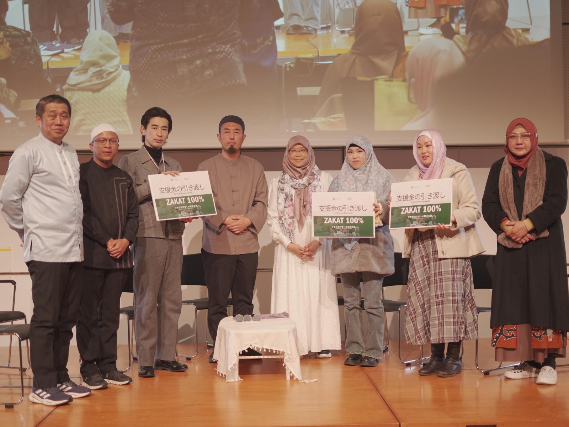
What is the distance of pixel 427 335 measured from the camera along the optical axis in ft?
12.2

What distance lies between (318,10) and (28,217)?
3.33 meters

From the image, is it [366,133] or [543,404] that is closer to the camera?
[543,404]

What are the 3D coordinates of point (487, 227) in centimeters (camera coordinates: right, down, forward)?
(202, 14, 546)

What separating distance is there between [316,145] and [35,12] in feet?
9.53

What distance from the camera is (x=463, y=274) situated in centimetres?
368

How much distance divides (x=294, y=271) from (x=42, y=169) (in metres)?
1.98

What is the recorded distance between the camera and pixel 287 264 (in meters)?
4.32

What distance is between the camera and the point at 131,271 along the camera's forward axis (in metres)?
4.78

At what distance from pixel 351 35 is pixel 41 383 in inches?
154

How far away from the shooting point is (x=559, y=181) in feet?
11.5

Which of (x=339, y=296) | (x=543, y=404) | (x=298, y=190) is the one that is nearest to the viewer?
(x=543, y=404)

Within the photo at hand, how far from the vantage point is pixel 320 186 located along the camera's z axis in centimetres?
432

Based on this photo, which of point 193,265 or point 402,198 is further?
point 193,265

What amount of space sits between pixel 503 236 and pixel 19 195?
303cm

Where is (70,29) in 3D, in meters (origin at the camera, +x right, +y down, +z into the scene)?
(-2.01, -1.73, 5.13)

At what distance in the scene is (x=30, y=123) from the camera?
17.0 ft

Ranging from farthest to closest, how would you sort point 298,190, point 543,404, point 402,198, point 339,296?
1. point 339,296
2. point 298,190
3. point 402,198
4. point 543,404

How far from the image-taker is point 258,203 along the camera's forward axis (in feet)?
14.1

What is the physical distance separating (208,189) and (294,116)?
1.64m

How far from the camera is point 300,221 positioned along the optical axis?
429cm

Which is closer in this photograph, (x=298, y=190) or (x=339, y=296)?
(x=298, y=190)

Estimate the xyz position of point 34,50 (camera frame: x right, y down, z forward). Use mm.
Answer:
(-2356, -1535, 5148)
